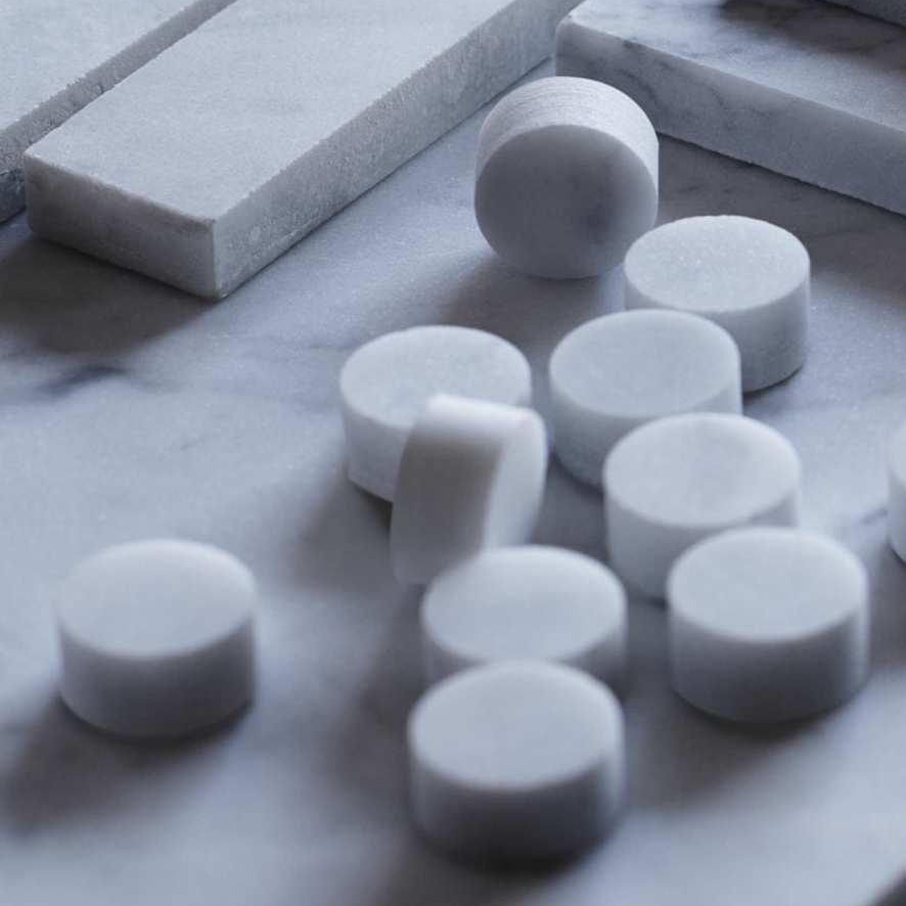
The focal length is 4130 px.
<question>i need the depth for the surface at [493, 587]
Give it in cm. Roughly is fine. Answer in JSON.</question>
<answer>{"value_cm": 33}</answer>
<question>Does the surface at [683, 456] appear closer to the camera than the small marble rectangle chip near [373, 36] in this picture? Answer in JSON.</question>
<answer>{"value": true}</answer>
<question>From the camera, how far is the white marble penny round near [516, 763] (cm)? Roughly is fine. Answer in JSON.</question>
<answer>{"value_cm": 32}</answer>
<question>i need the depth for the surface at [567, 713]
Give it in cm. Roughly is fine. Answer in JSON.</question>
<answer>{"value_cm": 32}</answer>
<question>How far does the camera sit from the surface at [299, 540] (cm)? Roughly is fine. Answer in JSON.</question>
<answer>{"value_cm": 35}</answer>
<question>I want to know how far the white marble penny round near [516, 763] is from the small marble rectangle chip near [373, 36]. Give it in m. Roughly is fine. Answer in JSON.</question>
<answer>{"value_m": 0.10}</answer>
